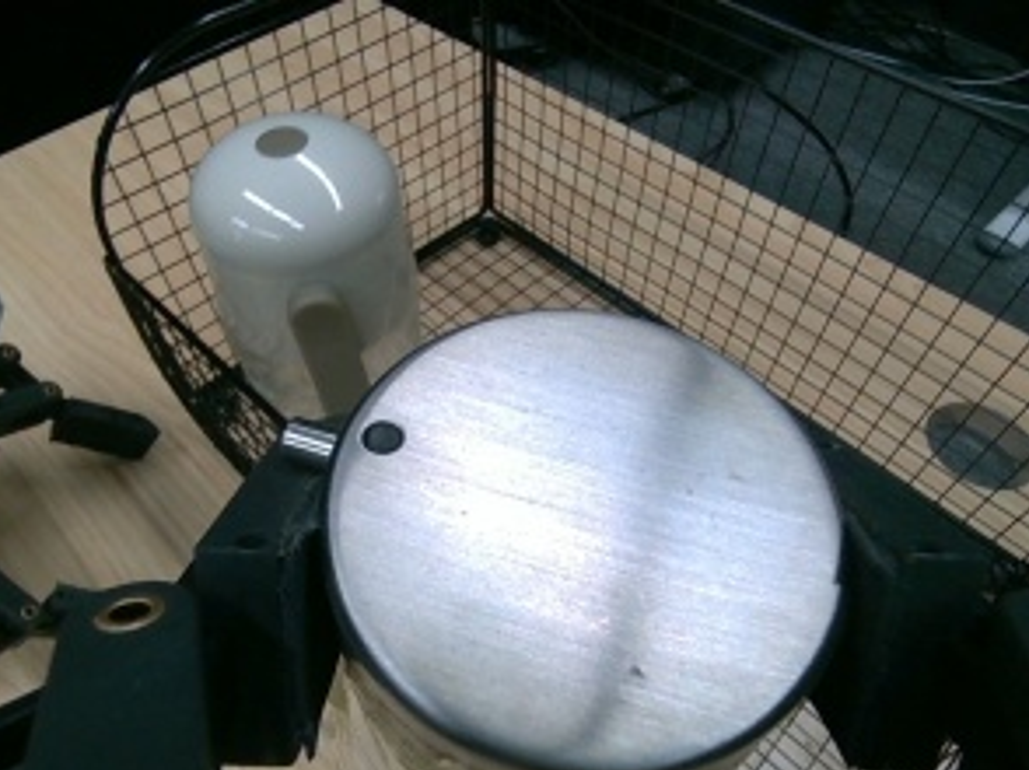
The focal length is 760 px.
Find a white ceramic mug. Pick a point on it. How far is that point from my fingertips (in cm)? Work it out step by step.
Where the fingertips would meet: at (545, 464), depth ≈ 11.2 cm
White ceramic mug: at (309, 264), depth ≈ 19.7 cm
Ahead = object depth - fingertip depth = 19.7 - 11.2 = 8.5 cm
Right of the fingertips ≈ -5.4 cm
Down from the fingertips ≈ -4.7 cm
Straight-line distance = √(ahead² + right² + down²) = √(8.5² + (-5.4)² + (-4.7)²) = 11.1 cm
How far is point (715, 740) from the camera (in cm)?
6.1
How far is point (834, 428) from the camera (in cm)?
35.4
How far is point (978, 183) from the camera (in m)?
1.39
